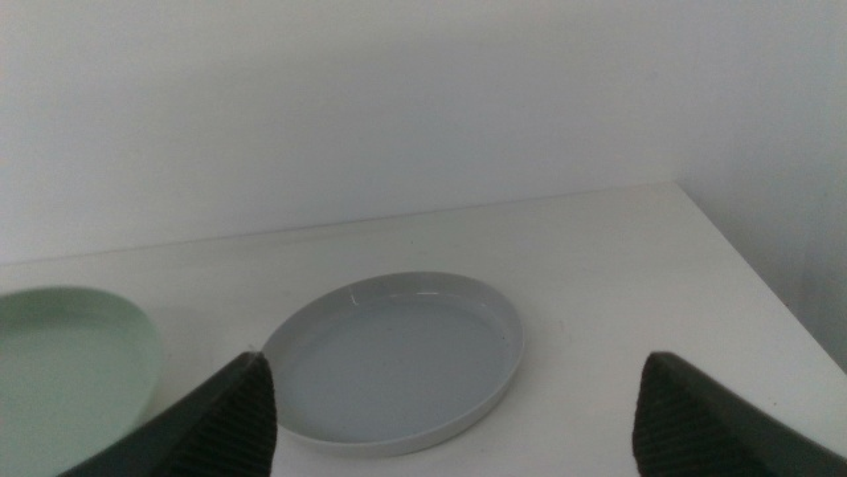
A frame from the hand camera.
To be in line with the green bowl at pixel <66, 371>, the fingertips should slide 11 inches to the left.
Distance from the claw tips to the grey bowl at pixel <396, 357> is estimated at 12 inches.
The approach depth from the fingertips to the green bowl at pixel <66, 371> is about 11 inches.
